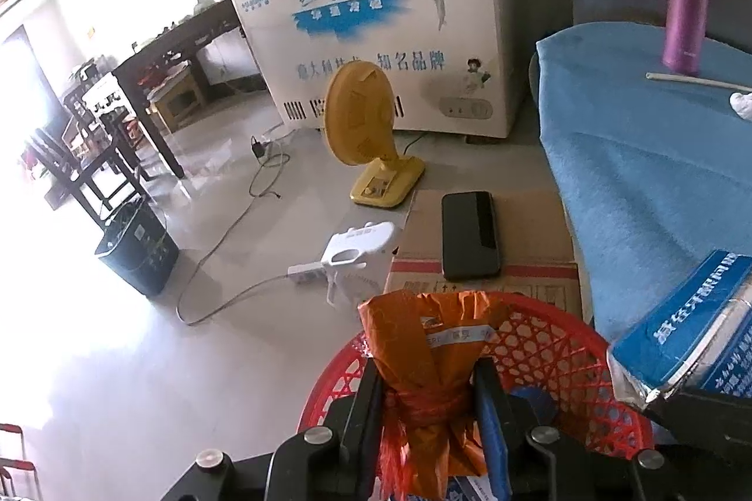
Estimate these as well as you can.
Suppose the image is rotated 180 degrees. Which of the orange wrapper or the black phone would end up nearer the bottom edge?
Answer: The black phone
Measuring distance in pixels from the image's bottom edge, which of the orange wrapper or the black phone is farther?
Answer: The black phone
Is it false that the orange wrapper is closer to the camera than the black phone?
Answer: No
